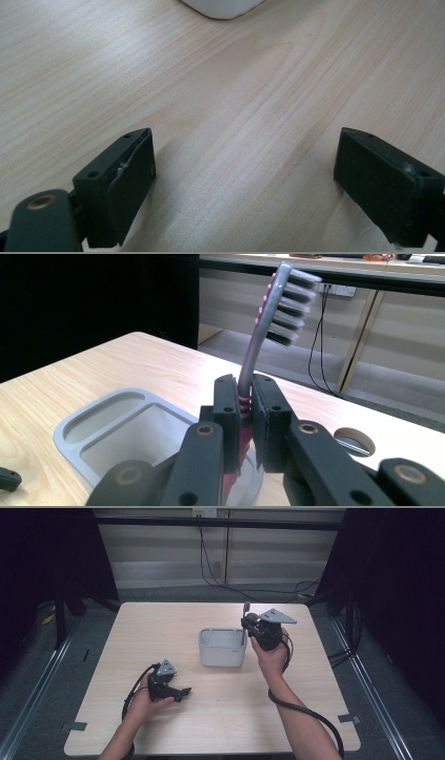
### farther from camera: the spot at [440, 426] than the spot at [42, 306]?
Yes.

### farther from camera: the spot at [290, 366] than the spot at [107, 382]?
Yes.

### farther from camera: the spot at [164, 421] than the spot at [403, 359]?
No.

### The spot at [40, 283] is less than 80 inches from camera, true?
Yes.

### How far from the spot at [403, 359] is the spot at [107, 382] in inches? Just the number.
56.8

